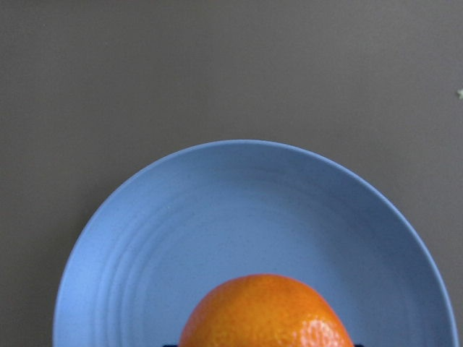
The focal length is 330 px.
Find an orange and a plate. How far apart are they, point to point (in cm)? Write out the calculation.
Orange: pixel (268, 311), depth ~ 13.2 cm
Plate: pixel (239, 210), depth ~ 22.4 cm
Gap in the image plane ~ 3.1 cm
Depth gap = 22.4 - 13.2 = 9.2 cm
Straight-line distance = sqrt(gap in the image plane**2 + depth gap**2) = sqrt(3.1**2 + 9.2**2) = 9.7 cm
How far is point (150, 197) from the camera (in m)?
0.216
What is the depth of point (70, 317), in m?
0.211
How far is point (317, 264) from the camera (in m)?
0.215
